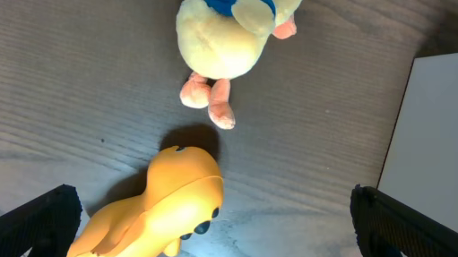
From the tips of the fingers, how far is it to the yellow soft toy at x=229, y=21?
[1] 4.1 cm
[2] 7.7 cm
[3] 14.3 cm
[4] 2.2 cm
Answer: 3
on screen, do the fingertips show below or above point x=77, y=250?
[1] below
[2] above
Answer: 2
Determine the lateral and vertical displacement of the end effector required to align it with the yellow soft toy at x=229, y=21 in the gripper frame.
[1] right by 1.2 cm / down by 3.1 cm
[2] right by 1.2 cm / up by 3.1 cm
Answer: 2
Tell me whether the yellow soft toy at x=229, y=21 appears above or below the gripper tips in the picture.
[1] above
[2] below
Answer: 1
